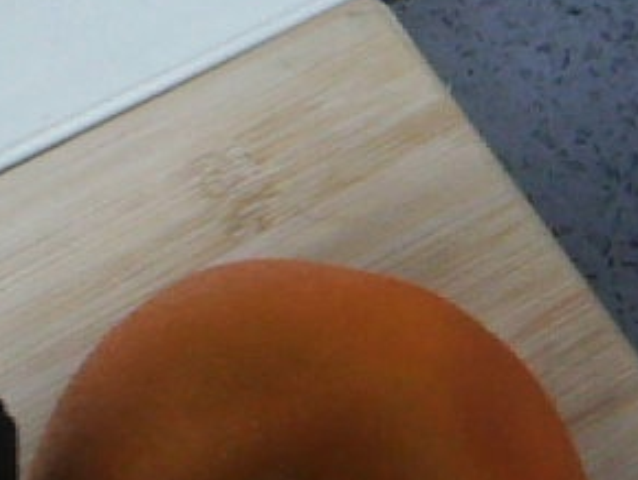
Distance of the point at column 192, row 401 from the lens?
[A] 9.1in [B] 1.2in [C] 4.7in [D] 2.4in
C
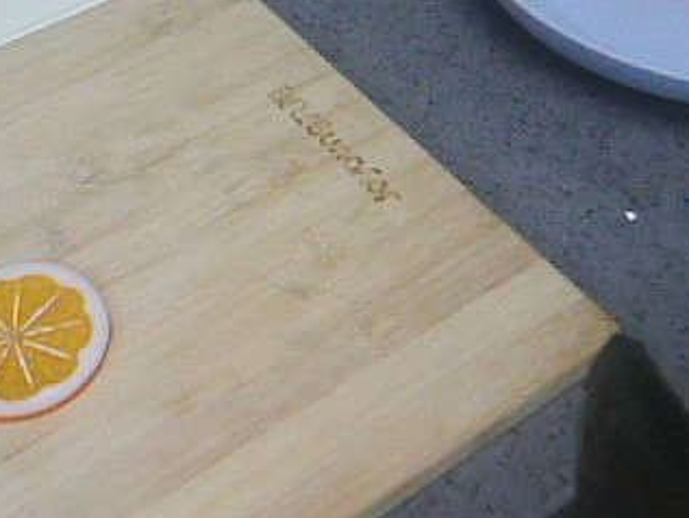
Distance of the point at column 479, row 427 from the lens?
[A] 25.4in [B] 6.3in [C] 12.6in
C
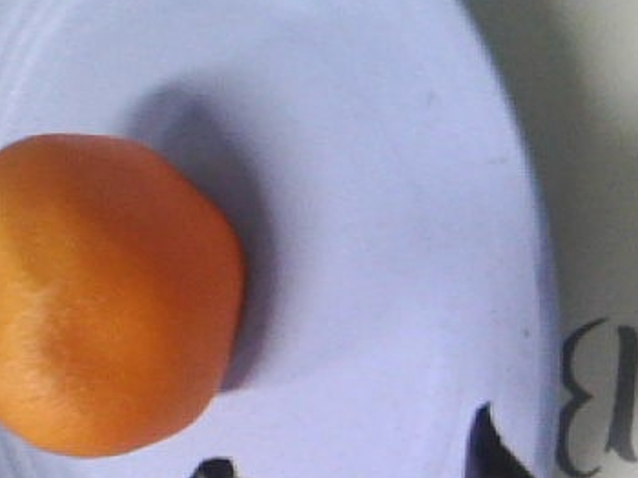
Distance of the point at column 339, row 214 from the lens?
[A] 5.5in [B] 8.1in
B
